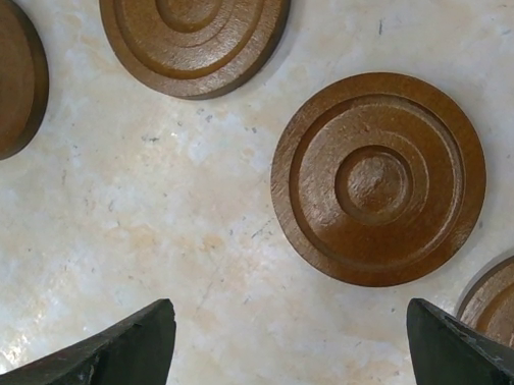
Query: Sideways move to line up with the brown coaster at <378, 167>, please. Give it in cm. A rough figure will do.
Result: 4 right
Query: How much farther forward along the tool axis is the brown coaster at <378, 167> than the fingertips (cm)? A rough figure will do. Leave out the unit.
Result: 10
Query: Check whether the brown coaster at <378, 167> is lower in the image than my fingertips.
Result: no
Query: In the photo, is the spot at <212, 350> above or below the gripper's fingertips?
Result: below
